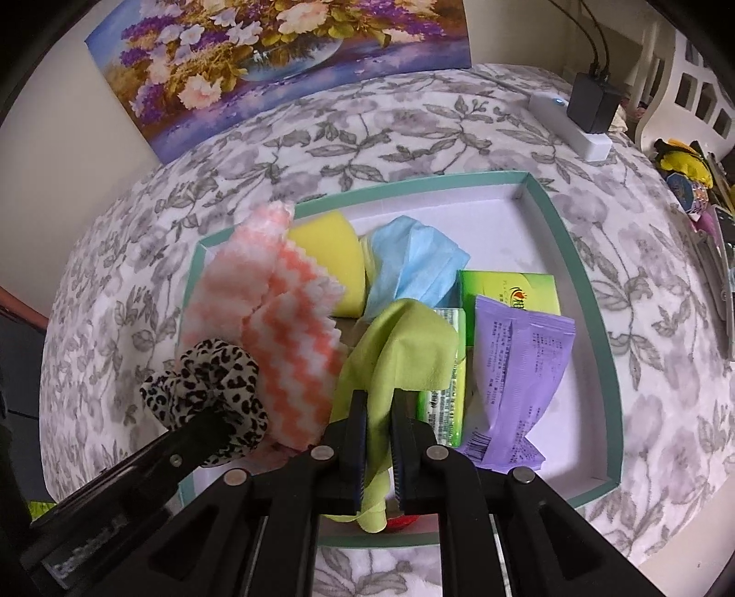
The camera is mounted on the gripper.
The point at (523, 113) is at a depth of 0.24 m.
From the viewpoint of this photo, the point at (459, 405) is 0.12 m away.
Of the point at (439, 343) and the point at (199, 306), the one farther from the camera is the point at (199, 306).
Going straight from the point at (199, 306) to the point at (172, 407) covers 0.06 m.
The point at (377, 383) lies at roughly 0.11 m from the camera.
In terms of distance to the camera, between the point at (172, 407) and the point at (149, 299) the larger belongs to the point at (149, 299).
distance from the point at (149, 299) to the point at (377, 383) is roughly 0.30 m
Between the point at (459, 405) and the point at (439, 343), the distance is 0.03 m.
